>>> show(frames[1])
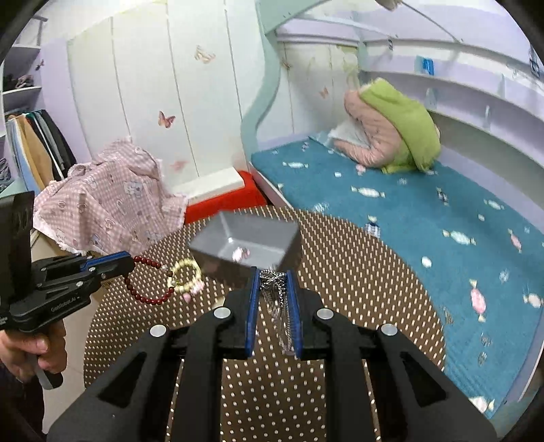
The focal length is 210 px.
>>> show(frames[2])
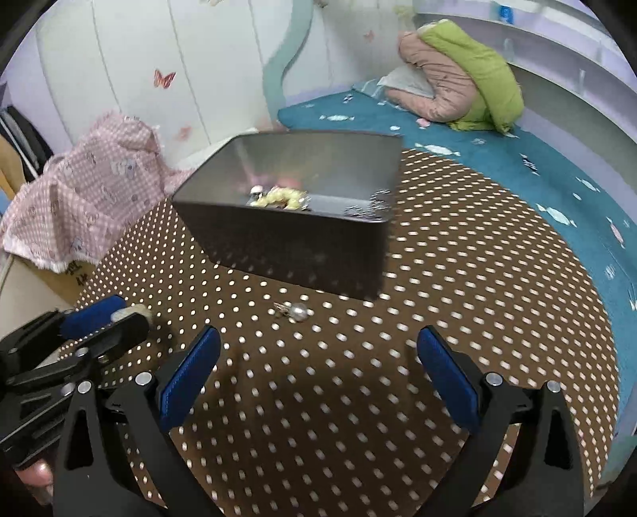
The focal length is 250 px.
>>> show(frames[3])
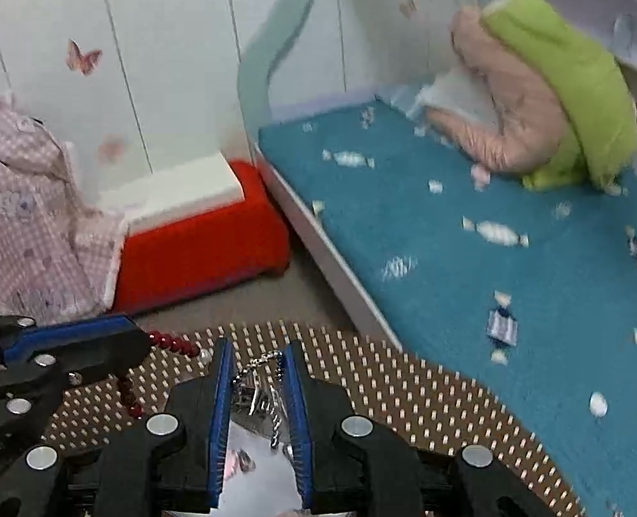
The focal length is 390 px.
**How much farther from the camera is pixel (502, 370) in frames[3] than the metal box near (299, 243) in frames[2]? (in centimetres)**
49.2cm.

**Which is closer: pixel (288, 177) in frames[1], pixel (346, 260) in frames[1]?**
Pixel (346, 260) in frames[1].

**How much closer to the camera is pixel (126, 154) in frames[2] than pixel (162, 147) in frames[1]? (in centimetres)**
57.3cm.

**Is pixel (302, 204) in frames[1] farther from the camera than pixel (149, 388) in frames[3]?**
Yes.

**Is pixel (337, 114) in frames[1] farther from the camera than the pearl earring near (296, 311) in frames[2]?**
Yes.

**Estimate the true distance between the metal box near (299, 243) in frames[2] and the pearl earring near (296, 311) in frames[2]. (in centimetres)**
Approximately 4.6cm.

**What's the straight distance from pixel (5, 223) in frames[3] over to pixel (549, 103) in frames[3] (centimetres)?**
Approximately 145.2cm.

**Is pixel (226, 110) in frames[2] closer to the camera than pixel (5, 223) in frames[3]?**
No.

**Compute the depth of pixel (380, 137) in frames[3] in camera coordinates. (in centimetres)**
Approximately 128.2cm.

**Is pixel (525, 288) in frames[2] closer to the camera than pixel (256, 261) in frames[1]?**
Yes.

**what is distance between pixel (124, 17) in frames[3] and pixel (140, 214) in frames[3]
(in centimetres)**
Approximately 65.9cm.

